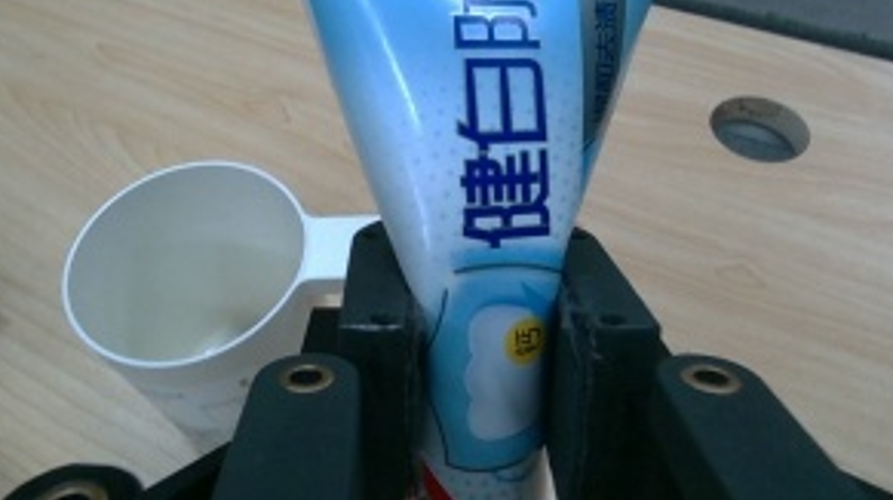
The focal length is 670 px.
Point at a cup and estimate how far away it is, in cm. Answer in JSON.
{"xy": [182, 268], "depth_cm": 24.8}
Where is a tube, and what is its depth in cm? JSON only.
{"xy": [483, 170], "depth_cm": 7.9}
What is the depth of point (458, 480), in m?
0.088
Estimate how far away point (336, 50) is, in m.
0.081
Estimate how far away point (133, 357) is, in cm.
22.7
